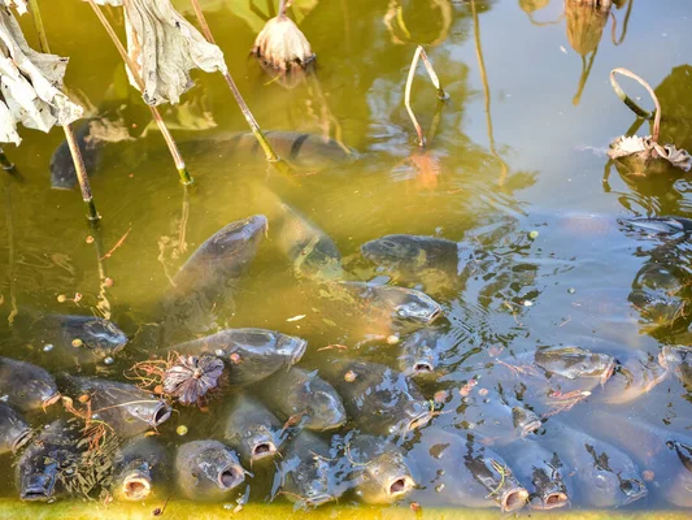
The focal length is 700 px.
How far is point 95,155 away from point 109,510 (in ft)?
9.26

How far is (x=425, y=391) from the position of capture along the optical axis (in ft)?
11.1

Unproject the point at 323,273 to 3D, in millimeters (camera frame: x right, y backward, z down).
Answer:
(-127, -4024, 79)

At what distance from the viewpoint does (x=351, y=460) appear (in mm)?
3098

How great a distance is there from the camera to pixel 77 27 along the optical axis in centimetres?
647

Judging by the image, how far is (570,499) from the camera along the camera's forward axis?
2.91 m

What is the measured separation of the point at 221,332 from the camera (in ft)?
12.2

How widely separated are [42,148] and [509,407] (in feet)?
12.9

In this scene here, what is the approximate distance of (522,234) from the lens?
4.09 meters

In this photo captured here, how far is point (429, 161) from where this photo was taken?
4.73 m

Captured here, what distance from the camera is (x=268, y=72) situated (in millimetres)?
5760

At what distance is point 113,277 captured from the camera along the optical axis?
421 centimetres

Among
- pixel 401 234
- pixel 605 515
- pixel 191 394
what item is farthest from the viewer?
pixel 401 234

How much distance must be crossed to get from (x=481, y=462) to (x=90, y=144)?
11.9 feet

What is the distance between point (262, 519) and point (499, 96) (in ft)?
11.7

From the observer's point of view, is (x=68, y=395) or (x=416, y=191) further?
(x=416, y=191)

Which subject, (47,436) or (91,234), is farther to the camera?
(91,234)

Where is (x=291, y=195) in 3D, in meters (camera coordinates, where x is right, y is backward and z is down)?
(-0.36, -4.63, -0.43)

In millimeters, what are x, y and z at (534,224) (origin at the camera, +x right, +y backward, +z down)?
(1121, -4153, -213)

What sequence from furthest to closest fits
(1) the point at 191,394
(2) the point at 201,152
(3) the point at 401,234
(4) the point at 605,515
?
(2) the point at 201,152
(3) the point at 401,234
(1) the point at 191,394
(4) the point at 605,515

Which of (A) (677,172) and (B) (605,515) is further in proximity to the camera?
(A) (677,172)

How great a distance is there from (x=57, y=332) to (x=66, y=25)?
12.7ft

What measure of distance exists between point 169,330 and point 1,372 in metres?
0.86
